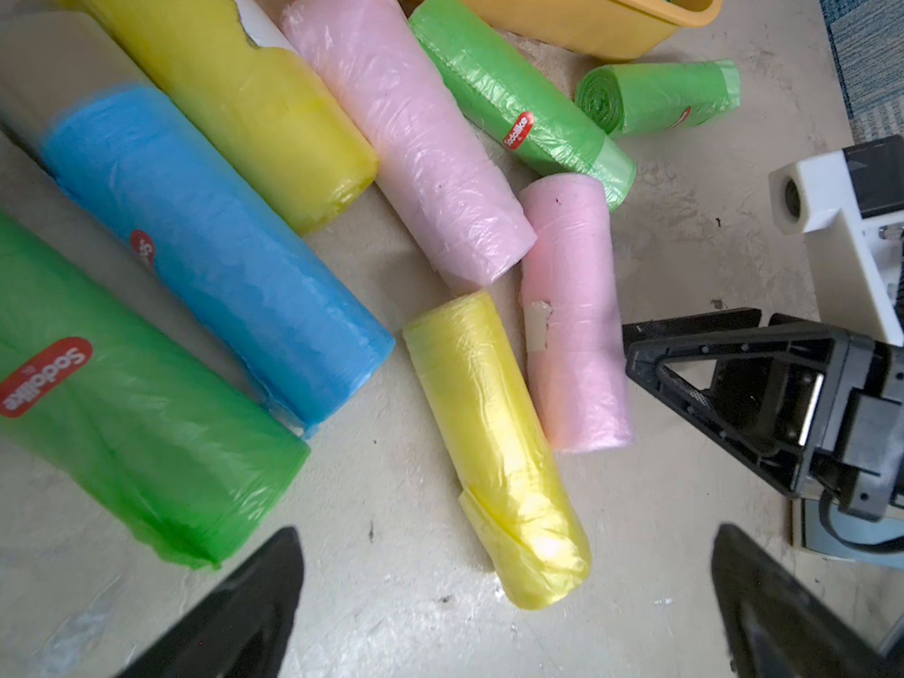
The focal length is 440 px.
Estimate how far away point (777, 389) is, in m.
0.185
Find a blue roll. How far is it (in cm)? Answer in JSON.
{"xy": [124, 153], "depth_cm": 13.6}
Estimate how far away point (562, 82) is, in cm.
29.4
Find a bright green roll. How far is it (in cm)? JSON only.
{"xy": [511, 101], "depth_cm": 22.5}
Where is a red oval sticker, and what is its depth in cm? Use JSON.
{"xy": [68, 353], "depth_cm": 12.2}
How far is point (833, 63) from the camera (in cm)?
54.8
